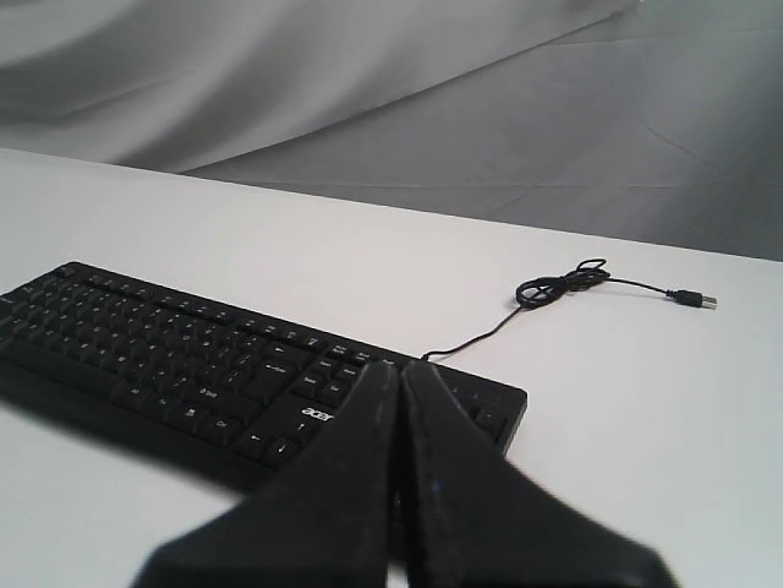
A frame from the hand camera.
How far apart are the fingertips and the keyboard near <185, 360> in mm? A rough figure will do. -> ~341 mm.
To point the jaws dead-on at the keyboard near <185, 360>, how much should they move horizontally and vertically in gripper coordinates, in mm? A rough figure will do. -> Left: 143 mm, then down: 135 mm.
